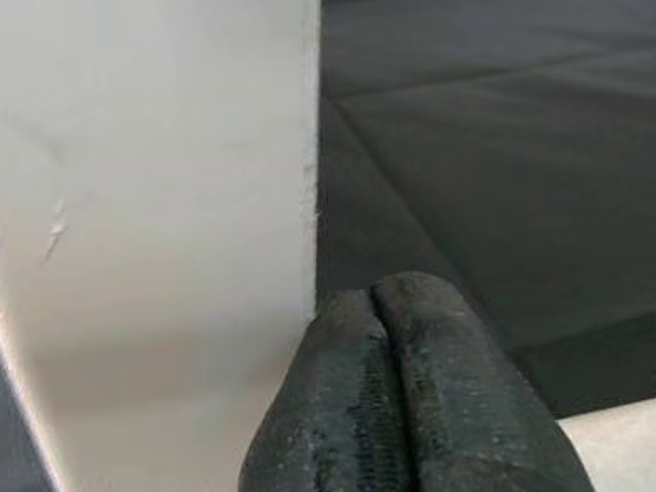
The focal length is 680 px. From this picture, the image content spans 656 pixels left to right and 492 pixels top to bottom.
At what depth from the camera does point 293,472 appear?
0.203ft

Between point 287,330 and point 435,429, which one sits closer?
point 435,429

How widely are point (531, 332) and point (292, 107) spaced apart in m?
0.193

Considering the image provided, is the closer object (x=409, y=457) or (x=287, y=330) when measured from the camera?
(x=409, y=457)

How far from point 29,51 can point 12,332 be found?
0.112 ft

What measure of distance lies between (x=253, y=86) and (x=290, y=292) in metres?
0.026

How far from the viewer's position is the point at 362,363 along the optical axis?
73 mm

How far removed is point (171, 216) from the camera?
7.6 cm

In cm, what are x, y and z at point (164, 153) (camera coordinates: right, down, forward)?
(-1.7, -1.0, 7.2)

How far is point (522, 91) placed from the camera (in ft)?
1.312

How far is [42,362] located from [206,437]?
0.025 m

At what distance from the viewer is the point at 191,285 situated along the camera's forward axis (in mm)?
81

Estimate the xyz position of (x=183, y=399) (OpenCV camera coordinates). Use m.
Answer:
(-0.019, 0.020, 0.091)

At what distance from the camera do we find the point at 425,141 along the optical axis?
0.357 meters

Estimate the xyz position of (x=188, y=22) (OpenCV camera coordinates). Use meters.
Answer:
(-0.014, -0.022, 0.066)

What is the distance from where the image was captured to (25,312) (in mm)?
79

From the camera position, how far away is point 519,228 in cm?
29.3

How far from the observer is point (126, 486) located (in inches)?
3.95

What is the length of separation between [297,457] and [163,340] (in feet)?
0.097

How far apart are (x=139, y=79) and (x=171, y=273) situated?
0.077 feet
